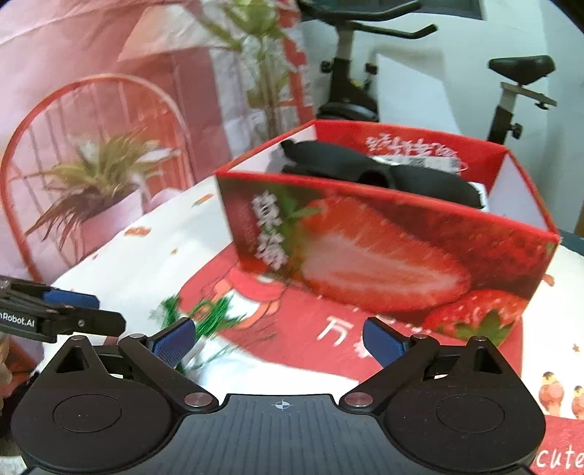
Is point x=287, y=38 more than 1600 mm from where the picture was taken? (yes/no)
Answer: No
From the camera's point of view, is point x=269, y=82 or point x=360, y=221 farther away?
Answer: Point x=269, y=82
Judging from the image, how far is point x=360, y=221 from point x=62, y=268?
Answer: 503 mm
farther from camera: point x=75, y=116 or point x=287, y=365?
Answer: Point x=75, y=116
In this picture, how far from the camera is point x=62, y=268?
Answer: 389 mm
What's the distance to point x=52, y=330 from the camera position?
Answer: 123 mm
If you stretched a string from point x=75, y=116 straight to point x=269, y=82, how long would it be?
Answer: 529 mm
